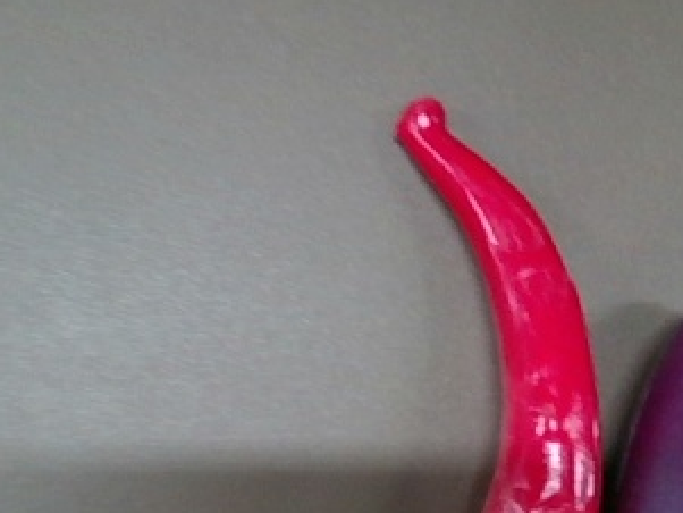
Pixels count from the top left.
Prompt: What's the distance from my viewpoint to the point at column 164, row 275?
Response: ~20 cm

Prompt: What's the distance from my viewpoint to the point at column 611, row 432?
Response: ~21 cm

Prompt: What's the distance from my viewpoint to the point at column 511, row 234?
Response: ~20 cm

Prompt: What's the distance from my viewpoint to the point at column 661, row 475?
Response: ~18 cm

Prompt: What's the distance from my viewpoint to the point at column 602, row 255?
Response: ~21 cm

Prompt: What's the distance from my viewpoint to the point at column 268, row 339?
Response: ~20 cm

